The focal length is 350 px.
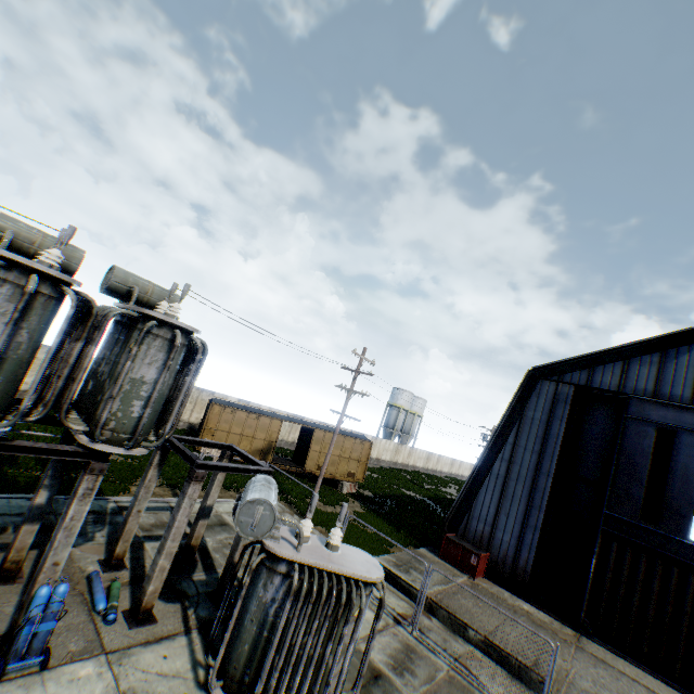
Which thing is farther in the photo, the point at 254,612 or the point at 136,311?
the point at 136,311

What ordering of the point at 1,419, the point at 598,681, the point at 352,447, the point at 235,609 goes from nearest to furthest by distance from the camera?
the point at 1,419 → the point at 235,609 → the point at 598,681 → the point at 352,447

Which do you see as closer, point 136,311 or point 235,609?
point 235,609

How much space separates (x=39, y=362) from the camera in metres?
20.8

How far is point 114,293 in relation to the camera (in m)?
8.84

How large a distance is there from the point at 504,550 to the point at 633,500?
20.4 feet

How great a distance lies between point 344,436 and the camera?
27.2m

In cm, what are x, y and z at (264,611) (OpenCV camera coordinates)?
(-166, 528, 693)

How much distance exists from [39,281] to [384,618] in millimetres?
13215

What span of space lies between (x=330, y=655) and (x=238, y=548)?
12.4 ft

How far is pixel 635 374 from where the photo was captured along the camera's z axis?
16.6 meters

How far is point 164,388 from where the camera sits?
295 inches

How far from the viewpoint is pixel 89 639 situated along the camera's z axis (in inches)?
277

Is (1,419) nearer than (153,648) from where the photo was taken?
Yes

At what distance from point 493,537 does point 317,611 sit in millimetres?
14676

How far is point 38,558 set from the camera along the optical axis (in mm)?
8727

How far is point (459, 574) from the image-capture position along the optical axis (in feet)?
53.9

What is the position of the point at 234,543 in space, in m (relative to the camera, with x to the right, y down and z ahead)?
(-3.16, 5.54, 9.77)

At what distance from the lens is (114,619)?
25.1 feet

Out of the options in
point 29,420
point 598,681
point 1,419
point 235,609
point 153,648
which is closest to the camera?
point 1,419

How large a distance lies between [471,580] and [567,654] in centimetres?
431

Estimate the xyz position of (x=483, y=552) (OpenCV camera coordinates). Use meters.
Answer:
(6.69, 10.09, 17.05)

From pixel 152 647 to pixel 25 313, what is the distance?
284 inches
